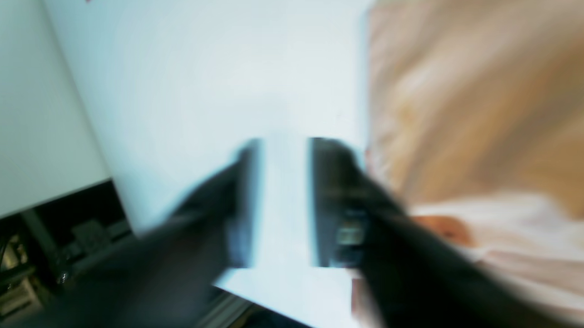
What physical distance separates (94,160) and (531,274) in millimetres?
600

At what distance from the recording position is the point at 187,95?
1.023 feet

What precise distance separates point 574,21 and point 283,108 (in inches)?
6.34

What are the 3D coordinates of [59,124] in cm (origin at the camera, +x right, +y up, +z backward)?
(-37.6, 6.3, -49.1)

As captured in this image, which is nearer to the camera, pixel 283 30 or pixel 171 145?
pixel 283 30

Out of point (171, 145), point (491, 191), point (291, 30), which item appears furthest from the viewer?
point (171, 145)

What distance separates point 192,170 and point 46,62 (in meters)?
0.34

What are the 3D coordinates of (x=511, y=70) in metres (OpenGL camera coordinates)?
(0.093, 0.040, -0.128)

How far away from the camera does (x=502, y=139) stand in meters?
0.14

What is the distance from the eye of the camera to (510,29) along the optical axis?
125 mm

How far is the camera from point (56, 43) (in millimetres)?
486

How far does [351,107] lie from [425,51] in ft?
0.17

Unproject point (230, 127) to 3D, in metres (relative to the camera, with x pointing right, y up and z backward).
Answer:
(-0.057, 0.033, -0.280)

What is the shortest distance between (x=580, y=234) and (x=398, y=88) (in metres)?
0.10

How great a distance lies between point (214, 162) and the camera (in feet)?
1.04

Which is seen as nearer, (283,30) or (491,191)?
(491,191)

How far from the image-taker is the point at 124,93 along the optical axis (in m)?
0.41

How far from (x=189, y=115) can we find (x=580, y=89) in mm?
303

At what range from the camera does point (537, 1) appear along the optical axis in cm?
11.7

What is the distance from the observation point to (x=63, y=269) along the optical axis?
2.568 ft

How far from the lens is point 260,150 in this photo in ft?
0.86

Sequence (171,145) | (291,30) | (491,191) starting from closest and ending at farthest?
1. (491,191)
2. (291,30)
3. (171,145)
